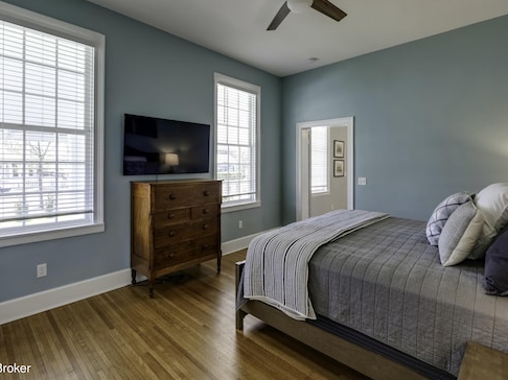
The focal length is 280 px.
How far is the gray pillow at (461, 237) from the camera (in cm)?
163.6
